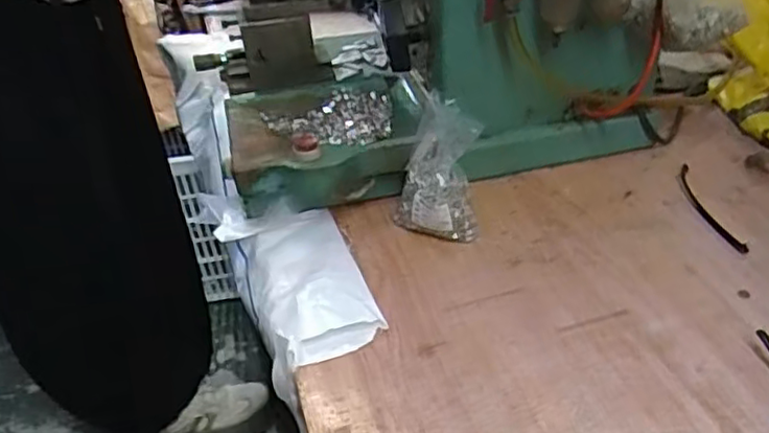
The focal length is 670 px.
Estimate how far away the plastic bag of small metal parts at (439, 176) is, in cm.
58.0
